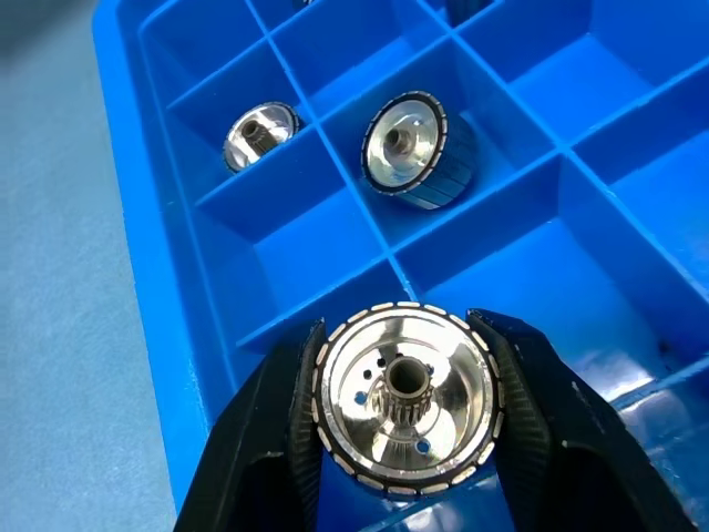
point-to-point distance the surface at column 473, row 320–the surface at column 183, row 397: 7.3 cm
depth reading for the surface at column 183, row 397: 10.8 cm
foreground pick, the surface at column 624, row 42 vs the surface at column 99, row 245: The surface at column 624, row 42
